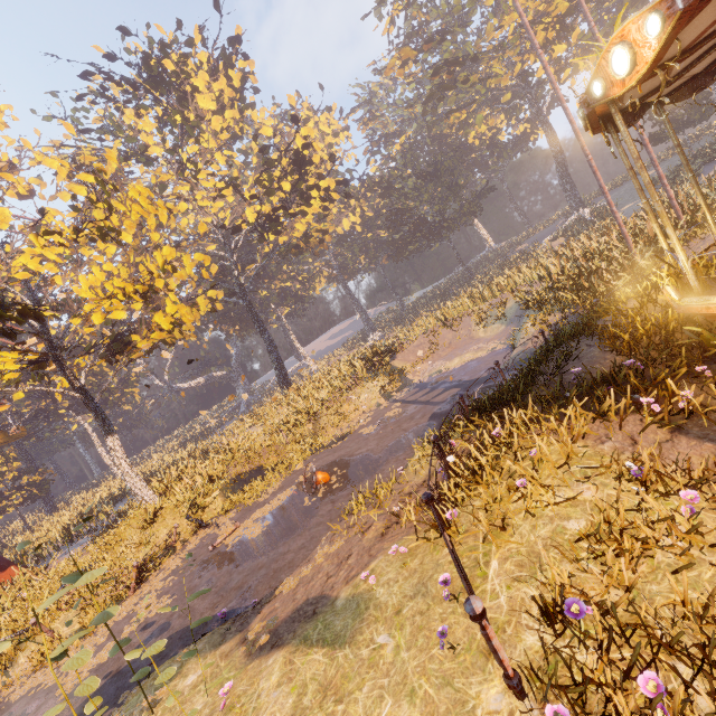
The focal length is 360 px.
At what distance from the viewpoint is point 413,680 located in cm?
354

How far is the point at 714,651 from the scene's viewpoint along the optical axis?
2664 mm

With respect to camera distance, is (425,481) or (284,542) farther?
(284,542)

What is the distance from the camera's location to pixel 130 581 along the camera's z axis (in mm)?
11391

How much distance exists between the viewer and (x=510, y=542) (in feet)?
13.5

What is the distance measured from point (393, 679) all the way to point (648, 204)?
892 cm

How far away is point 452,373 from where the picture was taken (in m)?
17.5

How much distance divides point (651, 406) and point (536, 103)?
47.3 metres

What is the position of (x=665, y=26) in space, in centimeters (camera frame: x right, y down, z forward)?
(338, -365, 394)

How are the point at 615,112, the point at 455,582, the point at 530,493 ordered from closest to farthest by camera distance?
the point at 455,582 < the point at 530,493 < the point at 615,112

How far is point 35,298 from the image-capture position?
1470cm

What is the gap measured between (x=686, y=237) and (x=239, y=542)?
17376 millimetres

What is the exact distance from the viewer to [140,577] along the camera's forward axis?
11.6m

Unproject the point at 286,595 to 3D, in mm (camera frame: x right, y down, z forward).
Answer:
(-1329, 4446, 6695)

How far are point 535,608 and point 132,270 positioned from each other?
63.5 feet

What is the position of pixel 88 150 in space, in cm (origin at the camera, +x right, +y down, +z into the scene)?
(-1873, -1445, 2492)

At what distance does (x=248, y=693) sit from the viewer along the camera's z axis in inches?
179

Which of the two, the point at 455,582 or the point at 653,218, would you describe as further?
the point at 653,218

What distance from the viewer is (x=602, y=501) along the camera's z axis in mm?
4113

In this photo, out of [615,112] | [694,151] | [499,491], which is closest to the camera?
[499,491]

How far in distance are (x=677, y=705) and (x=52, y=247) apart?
16.9 m

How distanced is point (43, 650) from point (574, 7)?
4860cm

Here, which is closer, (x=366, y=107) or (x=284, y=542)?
(x=284, y=542)
